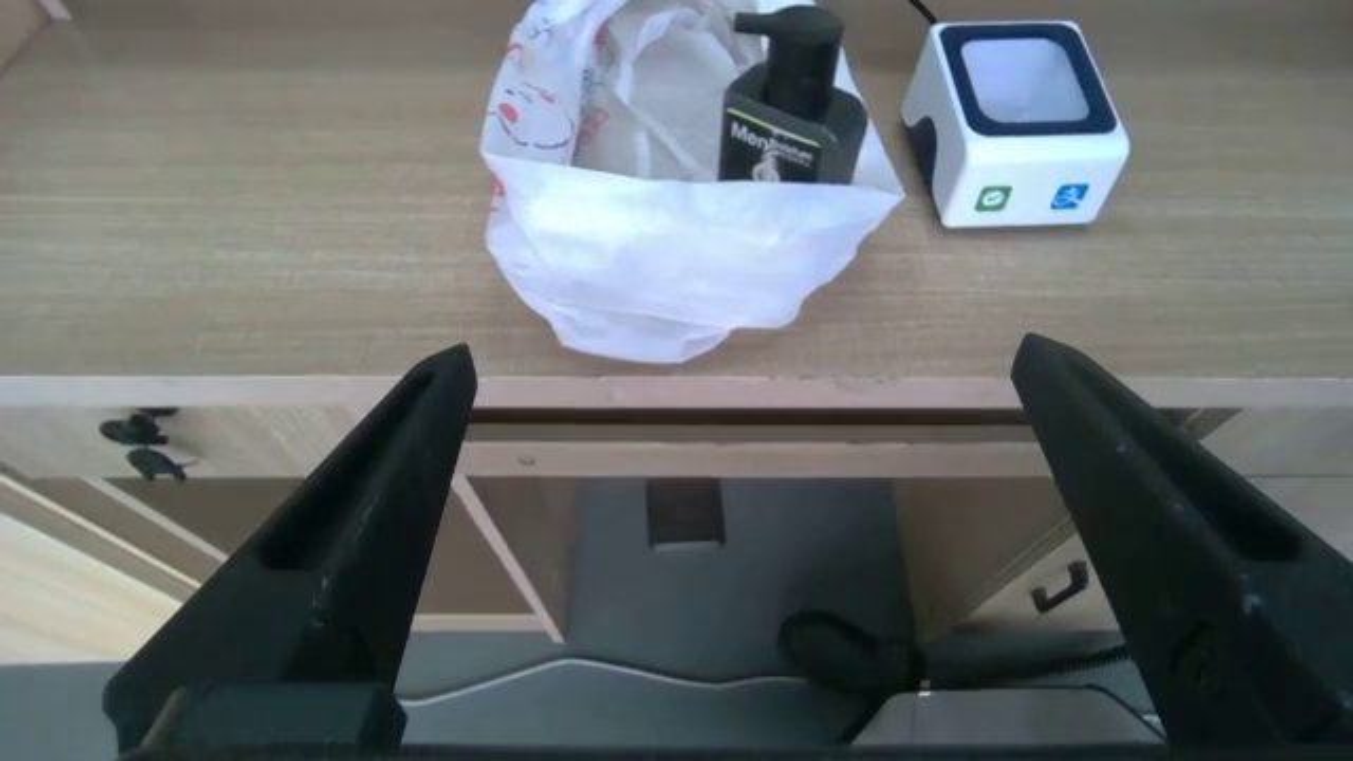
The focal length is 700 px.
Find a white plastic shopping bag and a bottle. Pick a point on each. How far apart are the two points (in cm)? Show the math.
White plastic shopping bag: pixel (660, 256), depth ≈ 31.9 cm
Bottle: pixel (795, 123), depth ≈ 31.2 cm
Offset in the image plane ≈ 8.5 cm
Depth offset = 31.9 - 31.2 = 0.7 cm
Total distance = √(offset in the image plane² + depth offset²) = √(8.5² + 0.7²) = 8.5 cm
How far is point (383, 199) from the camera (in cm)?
42.0
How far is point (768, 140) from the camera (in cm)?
32.5
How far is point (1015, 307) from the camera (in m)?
0.386
